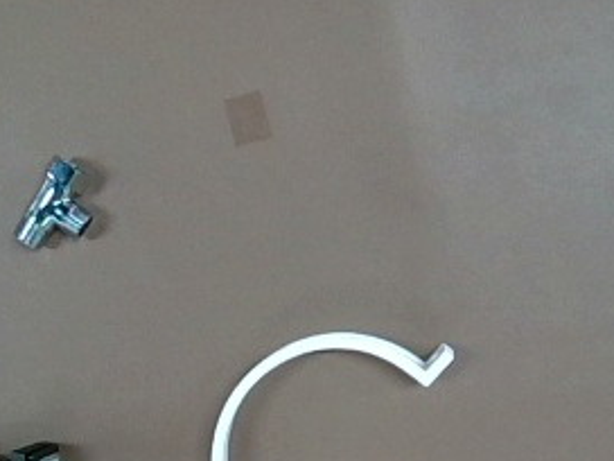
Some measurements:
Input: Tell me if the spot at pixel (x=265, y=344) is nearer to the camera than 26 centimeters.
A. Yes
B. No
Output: B
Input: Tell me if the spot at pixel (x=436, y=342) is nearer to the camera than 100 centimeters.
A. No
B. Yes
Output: B
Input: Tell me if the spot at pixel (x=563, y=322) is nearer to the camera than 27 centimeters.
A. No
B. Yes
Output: A
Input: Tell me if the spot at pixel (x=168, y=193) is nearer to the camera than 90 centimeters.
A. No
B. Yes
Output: B
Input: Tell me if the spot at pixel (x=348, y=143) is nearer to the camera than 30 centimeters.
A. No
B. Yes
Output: A
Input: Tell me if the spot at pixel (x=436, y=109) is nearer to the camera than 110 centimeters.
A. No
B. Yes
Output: B
